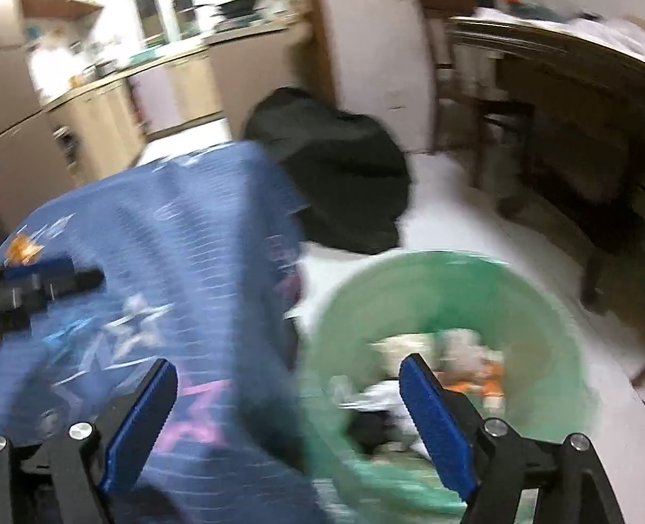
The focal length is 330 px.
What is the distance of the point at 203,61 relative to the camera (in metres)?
2.560

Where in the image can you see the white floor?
[452,203]

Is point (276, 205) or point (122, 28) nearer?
point (276, 205)

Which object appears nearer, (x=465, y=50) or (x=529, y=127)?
(x=465, y=50)

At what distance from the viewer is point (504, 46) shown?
1.863 ft

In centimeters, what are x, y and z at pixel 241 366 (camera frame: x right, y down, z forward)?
(-5.6, 7.4, 22.0)

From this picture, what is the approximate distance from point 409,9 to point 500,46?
3.176ft

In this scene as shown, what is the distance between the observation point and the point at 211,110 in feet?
9.441

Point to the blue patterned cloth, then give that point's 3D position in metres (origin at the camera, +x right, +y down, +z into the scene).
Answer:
(179, 268), at (-0.139, 0.005, 0.300)

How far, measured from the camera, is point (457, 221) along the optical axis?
119.6 cm

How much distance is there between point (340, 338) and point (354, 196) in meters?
0.968

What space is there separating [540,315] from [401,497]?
0.207 meters

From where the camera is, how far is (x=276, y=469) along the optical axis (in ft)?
0.677

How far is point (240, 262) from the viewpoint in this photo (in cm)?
30.1

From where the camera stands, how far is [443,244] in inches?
43.42

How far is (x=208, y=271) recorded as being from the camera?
11.42 inches

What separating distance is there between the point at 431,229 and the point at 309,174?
48.6cm

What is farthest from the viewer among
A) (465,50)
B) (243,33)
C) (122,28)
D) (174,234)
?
(122,28)

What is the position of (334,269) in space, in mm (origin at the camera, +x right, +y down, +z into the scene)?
(39, 25, 1064)
